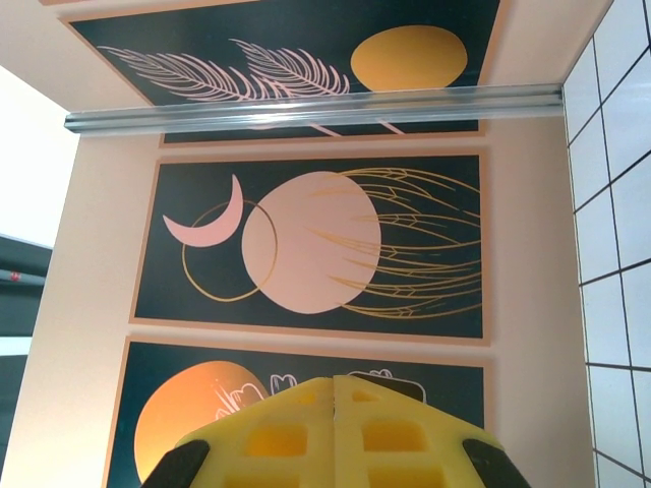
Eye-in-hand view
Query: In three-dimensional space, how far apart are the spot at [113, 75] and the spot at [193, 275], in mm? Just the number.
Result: 380
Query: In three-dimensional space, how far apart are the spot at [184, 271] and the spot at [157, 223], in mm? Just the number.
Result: 119
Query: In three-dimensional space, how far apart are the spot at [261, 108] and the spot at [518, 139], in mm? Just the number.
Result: 463
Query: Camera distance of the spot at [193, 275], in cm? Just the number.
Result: 73.7
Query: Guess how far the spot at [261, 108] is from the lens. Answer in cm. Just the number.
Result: 76.3
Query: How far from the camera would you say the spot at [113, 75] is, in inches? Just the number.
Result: 27.7
